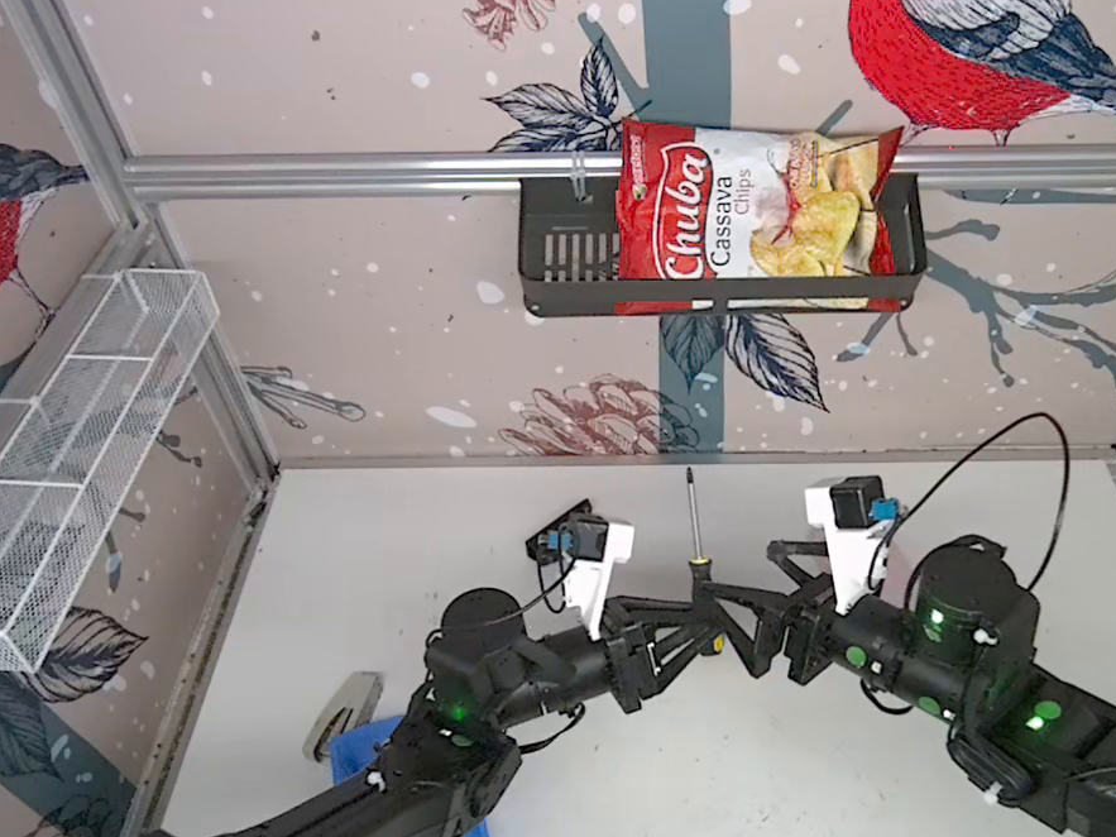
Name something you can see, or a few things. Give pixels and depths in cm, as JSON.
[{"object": "red cassava chips bag", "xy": [695, 204], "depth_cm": 89.2}]
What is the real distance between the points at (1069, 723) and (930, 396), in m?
0.72
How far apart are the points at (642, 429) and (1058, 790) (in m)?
0.81
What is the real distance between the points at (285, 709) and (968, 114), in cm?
94.4
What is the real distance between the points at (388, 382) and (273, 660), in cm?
37.5
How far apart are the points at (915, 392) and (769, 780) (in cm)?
55.9
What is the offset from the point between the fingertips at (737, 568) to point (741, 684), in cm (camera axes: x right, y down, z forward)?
-0.3, 8.2, -6.1
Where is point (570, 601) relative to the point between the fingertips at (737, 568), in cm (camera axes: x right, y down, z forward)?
-13.0, 2.5, -2.1
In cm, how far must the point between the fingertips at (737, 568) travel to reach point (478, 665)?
22.5
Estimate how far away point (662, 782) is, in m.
0.94
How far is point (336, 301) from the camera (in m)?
1.09
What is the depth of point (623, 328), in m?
1.12
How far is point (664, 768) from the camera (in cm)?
96.0
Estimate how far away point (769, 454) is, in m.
1.27
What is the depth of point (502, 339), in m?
1.13
